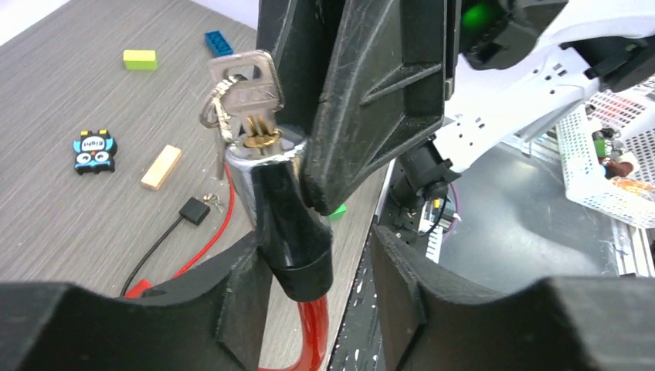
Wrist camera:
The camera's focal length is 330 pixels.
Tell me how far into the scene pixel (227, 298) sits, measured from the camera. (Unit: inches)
3.0 in
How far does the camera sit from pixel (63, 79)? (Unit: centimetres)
56.5 cm
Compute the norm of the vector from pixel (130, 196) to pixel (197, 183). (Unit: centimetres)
9.7 cm
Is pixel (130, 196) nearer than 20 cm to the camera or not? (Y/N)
N
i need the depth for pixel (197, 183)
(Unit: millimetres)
533 mm
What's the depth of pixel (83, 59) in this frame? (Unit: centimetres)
59.5 cm
